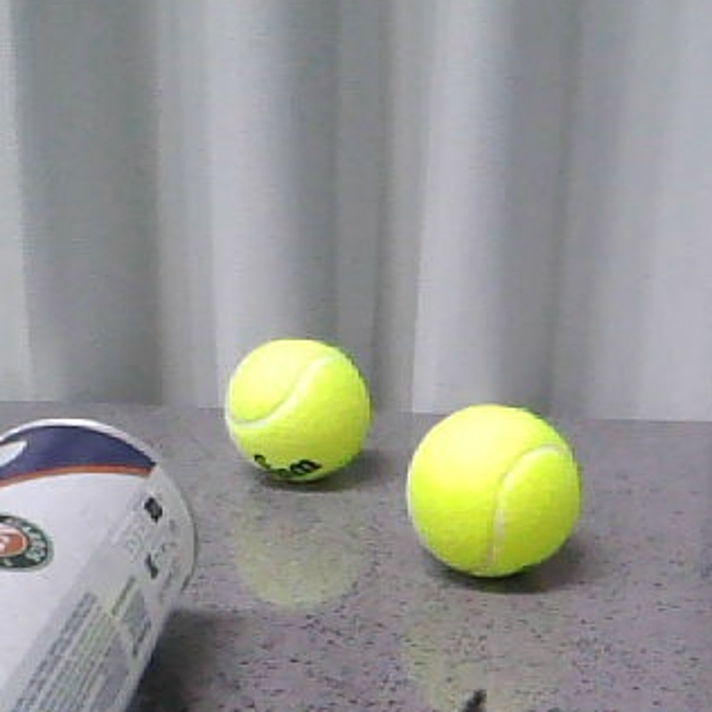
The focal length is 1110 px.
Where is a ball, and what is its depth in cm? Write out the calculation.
Location: (492, 481)
Edges: (406, 491), (580, 491)
Span in pixels = 580 − 406 = 174 px
Real span ≈ 6.6 cm
Distance = focal length × real span / span in pixels = 1110 × 6.6 / 174 = 42.1 cm
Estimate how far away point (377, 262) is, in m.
0.665
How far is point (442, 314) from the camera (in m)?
0.650
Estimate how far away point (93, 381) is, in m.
0.666
